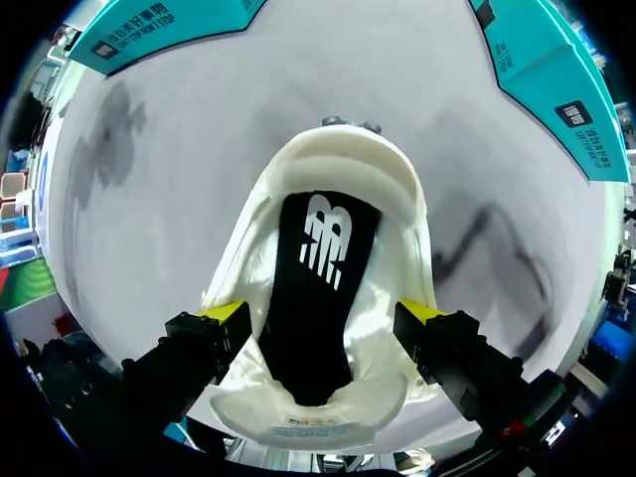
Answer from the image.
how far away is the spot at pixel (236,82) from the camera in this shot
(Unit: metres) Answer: The spot at pixel (236,82) has a depth from the camera of 0.159 m.
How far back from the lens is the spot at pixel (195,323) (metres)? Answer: Measured from the camera, the spot at pixel (195,323) is 0.067 m away.
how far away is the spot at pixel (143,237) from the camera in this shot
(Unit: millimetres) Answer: From where the picture was taken, the spot at pixel (143,237) is about 179 mm away.
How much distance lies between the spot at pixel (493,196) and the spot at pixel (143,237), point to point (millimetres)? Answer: The direct distance between the spot at pixel (493,196) and the spot at pixel (143,237) works out to 382 mm.
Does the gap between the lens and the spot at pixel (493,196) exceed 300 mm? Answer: No.
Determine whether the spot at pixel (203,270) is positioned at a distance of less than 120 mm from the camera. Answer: No.
